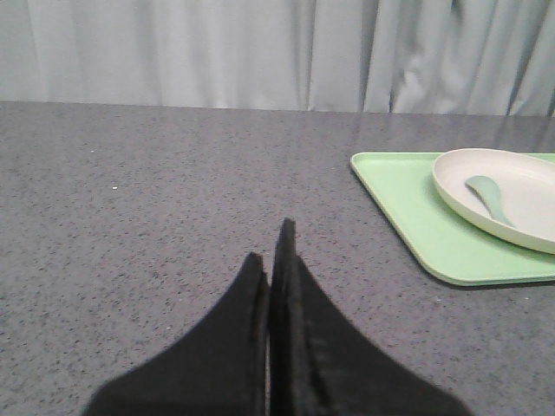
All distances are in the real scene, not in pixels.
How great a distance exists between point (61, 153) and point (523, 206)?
587mm

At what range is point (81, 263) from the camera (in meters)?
0.379

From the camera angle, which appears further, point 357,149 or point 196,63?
point 196,63

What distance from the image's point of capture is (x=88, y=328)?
12.53 inches

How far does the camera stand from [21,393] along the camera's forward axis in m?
0.270

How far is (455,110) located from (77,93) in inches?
27.26

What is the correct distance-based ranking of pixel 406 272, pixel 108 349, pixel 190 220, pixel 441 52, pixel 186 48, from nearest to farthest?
pixel 108 349 → pixel 406 272 → pixel 190 220 → pixel 186 48 → pixel 441 52

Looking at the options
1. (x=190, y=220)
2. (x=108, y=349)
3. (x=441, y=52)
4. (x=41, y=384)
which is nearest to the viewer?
(x=41, y=384)

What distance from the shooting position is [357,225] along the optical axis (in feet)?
1.536

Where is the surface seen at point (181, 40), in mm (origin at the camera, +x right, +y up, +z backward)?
(-157, 242, -695)

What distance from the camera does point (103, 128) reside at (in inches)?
24.96

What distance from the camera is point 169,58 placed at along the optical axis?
27.83 inches

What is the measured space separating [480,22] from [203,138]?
20.99 inches

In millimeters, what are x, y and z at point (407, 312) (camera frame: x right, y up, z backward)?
(108, -104, -359)

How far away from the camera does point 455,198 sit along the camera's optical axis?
1.563 ft

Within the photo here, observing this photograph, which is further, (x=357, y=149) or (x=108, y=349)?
(x=357, y=149)

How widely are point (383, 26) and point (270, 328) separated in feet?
2.368

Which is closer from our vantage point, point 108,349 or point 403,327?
point 108,349

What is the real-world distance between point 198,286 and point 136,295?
5.0cm

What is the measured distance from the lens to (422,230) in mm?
468

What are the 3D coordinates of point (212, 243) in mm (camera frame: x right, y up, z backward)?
(-64, -54, -418)

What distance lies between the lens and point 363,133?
71.1 centimetres

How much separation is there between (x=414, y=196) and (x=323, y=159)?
140mm
